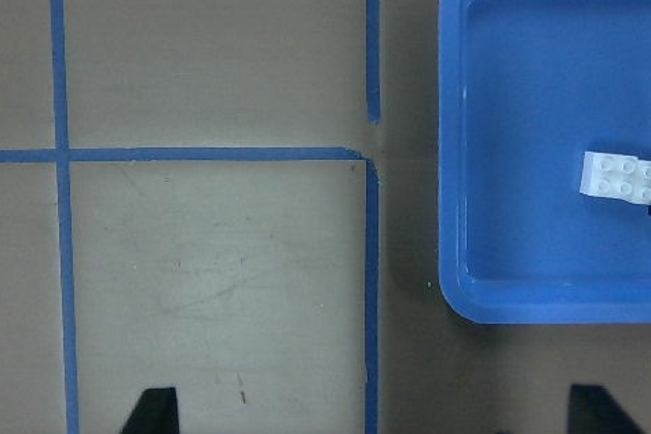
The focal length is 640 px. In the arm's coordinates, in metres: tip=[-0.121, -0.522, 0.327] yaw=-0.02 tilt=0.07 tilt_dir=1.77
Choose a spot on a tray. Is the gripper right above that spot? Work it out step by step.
Tray: pixel (518, 36)
Going straight down, the gripper lands at: (353, 217)
Gap right in the picture: about 0.126 m
Gap up in the picture: about 0.136 m
Picture right, in the arm's axes = (cos(yaw), sin(yaw)) = (cos(-0.02), sin(-0.02)) = (1.000, -0.020)
Picture up, in the arm's axes = (-sin(yaw), cos(yaw)) = (0.020, 1.000)
Move = gap right * picture right + gap up * picture up = 0.126 * (1.000, -0.020) + 0.136 * (0.020, 1.000) = (0.129, 0.133) m
Goal = tip + move = (-0.121, -0.522) + (0.129, 0.133) = (0.008, -0.389) m
Distance to move = sqrt(0.129^2 + 0.133^2) = 0.185 m
Lined up (within 0.02 m)? 0.185 >= 0.02, so no
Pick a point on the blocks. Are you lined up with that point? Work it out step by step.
Blocks: pixel (632, 179)
Going straight down, the gripper lands at: (353, 217)
Gap right in the picture: about 0.204 m
Gap up in the picture: about 0.027 m
Picture right, in the arm's axes = (cos(yaw), sin(yaw)) = (cos(-0.02), sin(-0.02)) = (1.000, -0.020)
Picture up, in the arm's axes = (-sin(yaw), cos(yaw)) = (0.020, 1.000)
Move = gap right * picture right + gap up * picture up = 0.204 * (1.000, -0.020) + 0.027 * (0.020, 1.000) = (0.205, 0.023) m
Goal = tip + move = (-0.121, -0.522) + (0.205, 0.023) = (0.084, -0.499) m
Distance to move = sqrt(0.205^2 + 0.023^2) = 0.206 m
Lined up (within 0.02 m)? 0.206 >= 0.02, so no
